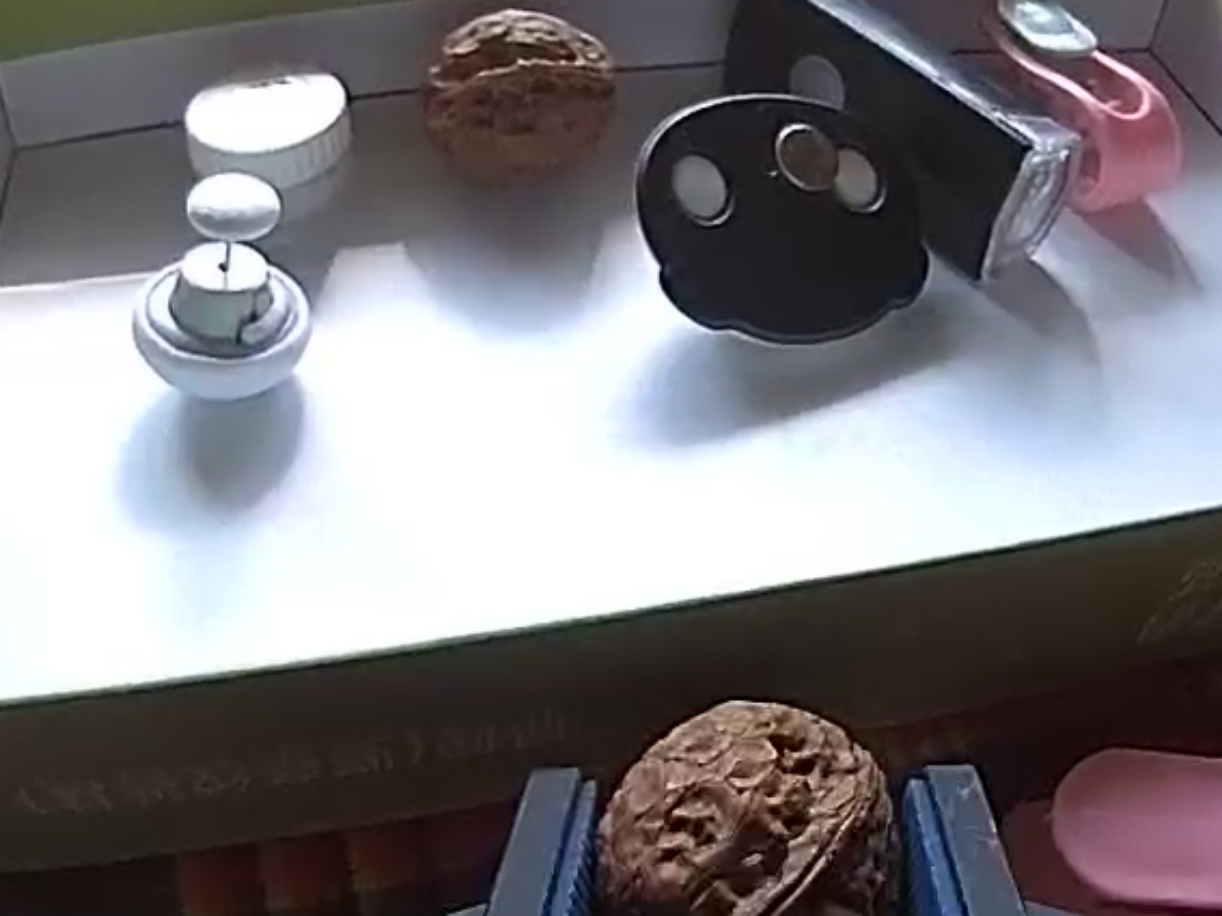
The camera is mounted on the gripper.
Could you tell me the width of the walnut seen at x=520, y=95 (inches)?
A grasp on the walnut seen at x=520, y=95 requires a jaw opening of about 1.2 in.
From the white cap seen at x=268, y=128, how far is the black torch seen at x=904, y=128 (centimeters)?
As the crow flies, the white cap seen at x=268, y=128 to the black torch seen at x=904, y=128 is 10.3 cm.
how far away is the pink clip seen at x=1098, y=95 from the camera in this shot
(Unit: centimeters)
Along the camera's viewing axis, the pink clip seen at x=1098, y=95 is 23.5 cm out.
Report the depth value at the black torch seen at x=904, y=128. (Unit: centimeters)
In this image, the depth of the black torch seen at x=904, y=128 is roughly 21.3 cm.
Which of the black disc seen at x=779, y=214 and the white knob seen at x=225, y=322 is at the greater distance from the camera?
Of the black disc seen at x=779, y=214 and the white knob seen at x=225, y=322, the one sitting further away is the black disc.
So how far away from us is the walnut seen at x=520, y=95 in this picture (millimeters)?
Seen from the camera, the walnut seen at x=520, y=95 lies at a depth of 204 mm.
